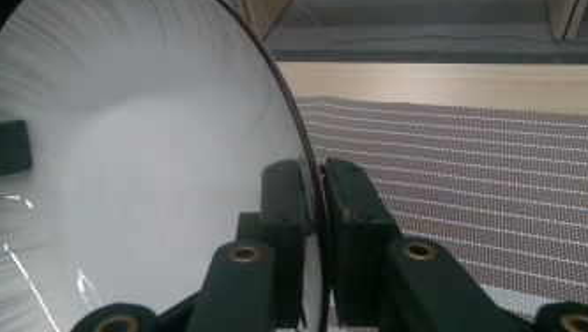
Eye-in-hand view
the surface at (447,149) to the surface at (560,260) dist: 10 cm.
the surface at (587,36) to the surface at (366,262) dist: 174 cm.
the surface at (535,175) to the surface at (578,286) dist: 8 cm.
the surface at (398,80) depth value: 36 cm.
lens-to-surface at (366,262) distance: 8 cm.
